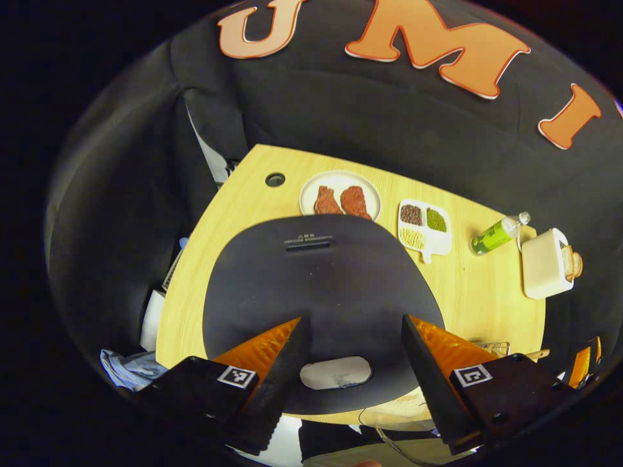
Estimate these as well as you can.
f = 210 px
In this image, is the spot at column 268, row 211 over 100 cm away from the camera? No
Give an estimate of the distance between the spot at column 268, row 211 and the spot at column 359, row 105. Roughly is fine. Approx. 39 cm
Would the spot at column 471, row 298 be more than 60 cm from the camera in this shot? No
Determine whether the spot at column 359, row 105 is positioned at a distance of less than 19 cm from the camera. No
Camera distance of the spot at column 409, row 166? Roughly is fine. Approx. 56 cm
